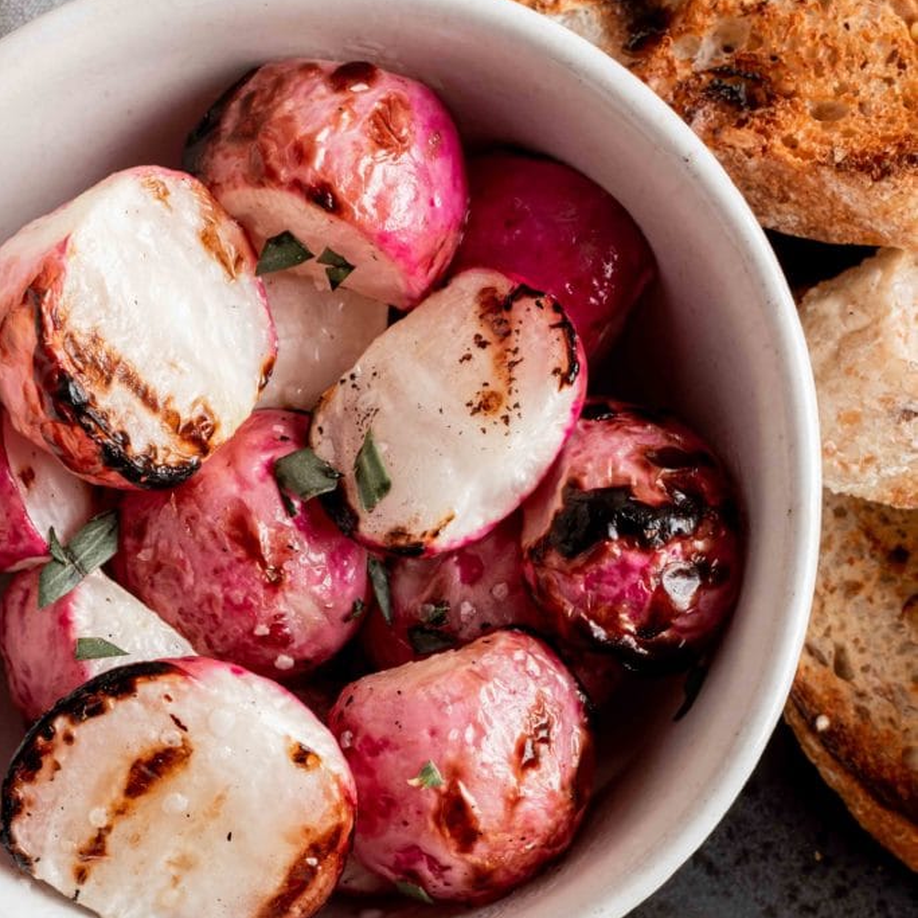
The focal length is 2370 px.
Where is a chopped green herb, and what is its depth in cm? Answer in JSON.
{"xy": [77, 557], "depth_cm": 28.7}
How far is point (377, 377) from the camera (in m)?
0.282
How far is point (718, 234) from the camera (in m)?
0.281
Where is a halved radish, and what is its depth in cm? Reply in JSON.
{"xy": [183, 805], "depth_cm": 27.8}
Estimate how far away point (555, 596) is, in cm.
27.9
